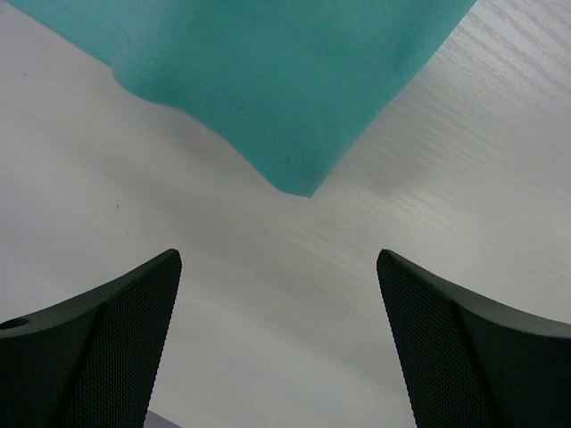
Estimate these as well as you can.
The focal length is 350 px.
The forward distance from the fingertips along the approach axis to the teal cloth located at (288, 78) is 6.0 centimetres.
The sideways correction needed to align the end effector with the teal cloth located at (288, 78) is 0.5 centimetres right.
